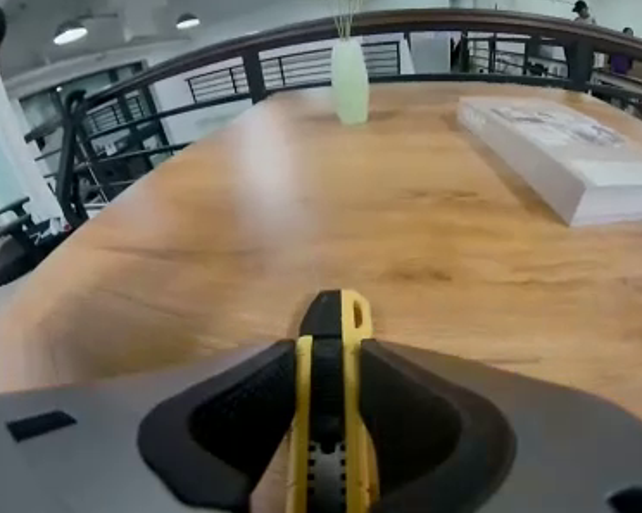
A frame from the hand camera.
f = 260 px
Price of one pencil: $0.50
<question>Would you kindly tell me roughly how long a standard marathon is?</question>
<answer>About 42.2 kilometres</answer>
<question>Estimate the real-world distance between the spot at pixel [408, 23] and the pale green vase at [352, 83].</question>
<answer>27.4 inches.</answer>
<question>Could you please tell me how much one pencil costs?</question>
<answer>$0.50</answer>
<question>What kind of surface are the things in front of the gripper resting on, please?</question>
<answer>They are resting on a light brown wooden tabletop.</answer>
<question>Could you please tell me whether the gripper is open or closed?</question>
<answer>The gripper is closed around a yellow and black tool.</answer>
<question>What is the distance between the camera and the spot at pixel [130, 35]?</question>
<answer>121.1 inches.</answer>
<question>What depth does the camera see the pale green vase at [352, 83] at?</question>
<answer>13.0 inches.</answer>
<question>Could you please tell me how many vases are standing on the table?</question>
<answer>There is one vase on the table.</answer>
